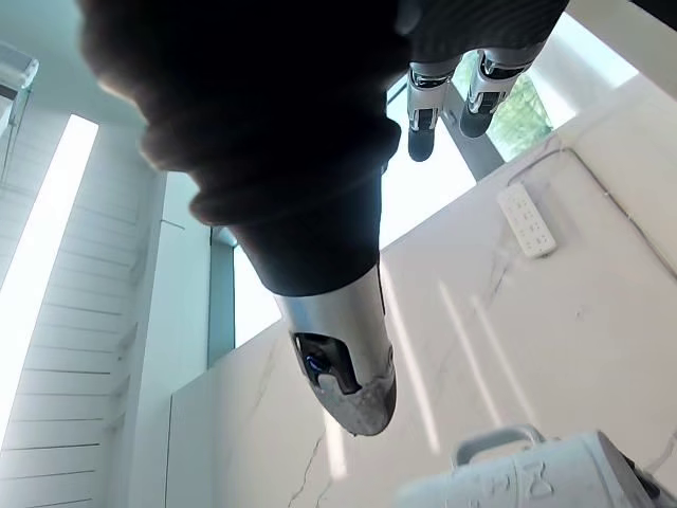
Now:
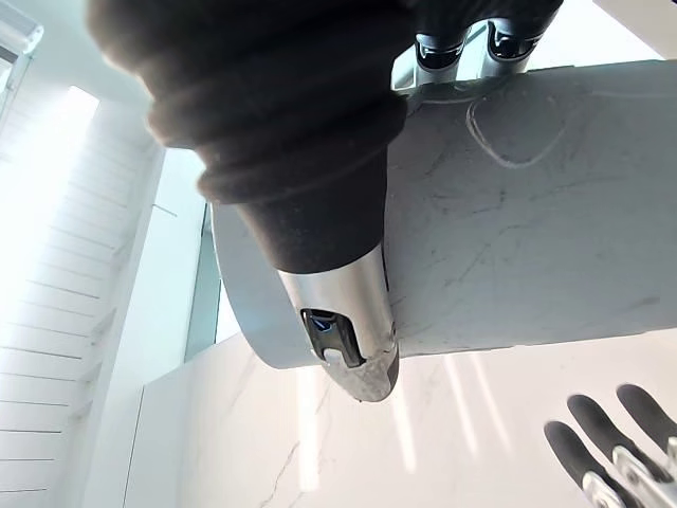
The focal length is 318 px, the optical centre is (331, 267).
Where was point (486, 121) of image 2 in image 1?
moved
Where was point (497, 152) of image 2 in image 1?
moved
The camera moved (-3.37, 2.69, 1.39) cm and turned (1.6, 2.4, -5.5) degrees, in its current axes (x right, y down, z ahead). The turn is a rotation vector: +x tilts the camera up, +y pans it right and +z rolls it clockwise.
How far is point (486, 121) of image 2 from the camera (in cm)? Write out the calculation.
In image 1: it moved, so can't triangulate
Depth ≈ 8.1 cm
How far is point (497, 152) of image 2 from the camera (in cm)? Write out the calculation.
In image 1: it moved, so can't triangulate
Depth ≈ 8.0 cm
